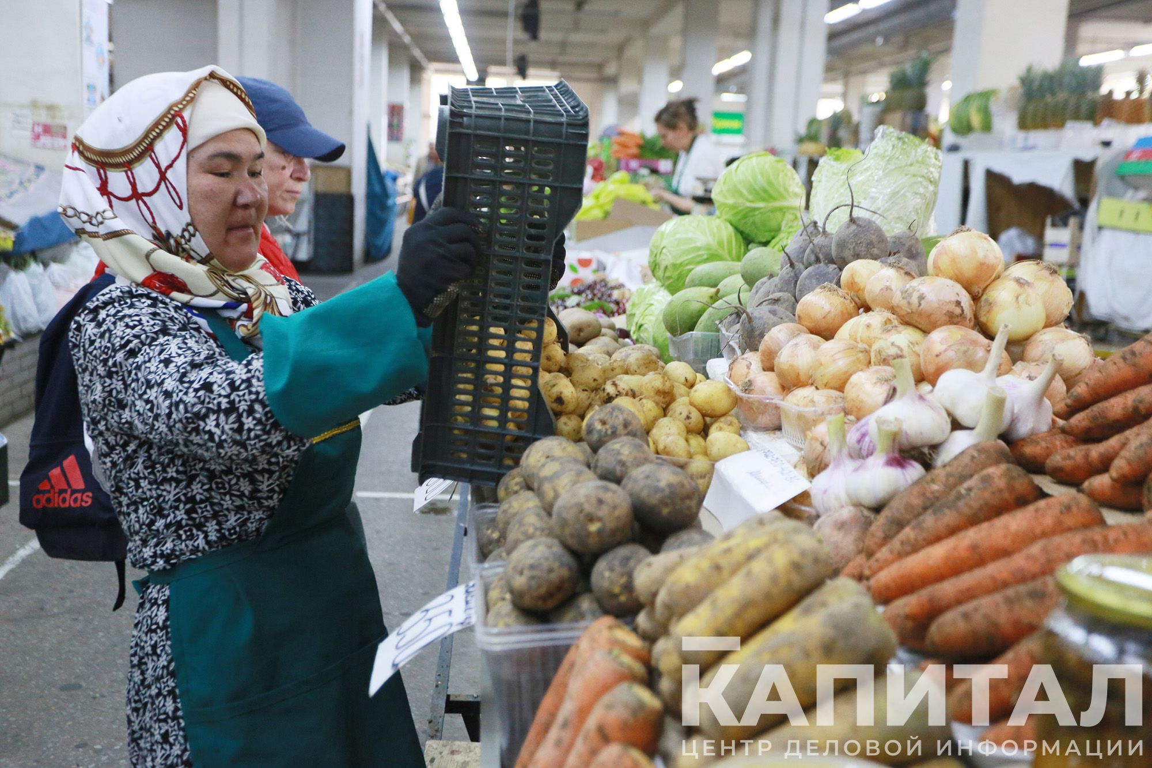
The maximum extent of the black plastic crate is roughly 45 centimetres.
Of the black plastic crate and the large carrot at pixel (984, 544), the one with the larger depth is the black plastic crate.
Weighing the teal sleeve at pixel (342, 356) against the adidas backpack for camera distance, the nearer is the teal sleeve.
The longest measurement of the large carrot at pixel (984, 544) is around 22 centimetres.
